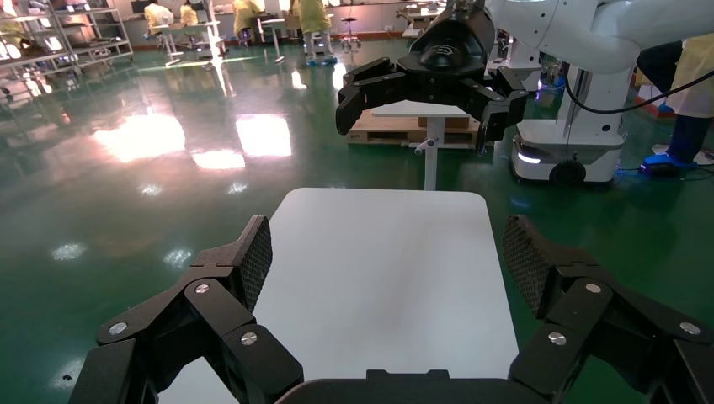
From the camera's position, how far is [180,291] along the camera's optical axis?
4.26 inches

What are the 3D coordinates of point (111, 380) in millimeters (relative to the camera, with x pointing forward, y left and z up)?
(78, 53, -37)

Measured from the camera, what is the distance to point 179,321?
0.333ft

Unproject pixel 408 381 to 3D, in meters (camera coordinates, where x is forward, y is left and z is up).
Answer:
(0.074, -0.010, -0.036)

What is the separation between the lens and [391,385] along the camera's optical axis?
0.073 meters

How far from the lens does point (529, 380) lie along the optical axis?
7.4 centimetres

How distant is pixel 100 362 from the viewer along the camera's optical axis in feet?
0.270

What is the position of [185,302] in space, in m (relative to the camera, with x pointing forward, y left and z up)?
(0.107, 0.051, -0.028)

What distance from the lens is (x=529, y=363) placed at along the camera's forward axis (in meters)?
0.078

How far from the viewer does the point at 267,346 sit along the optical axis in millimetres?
86

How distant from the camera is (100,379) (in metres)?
0.078

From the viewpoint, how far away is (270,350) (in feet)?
0.277
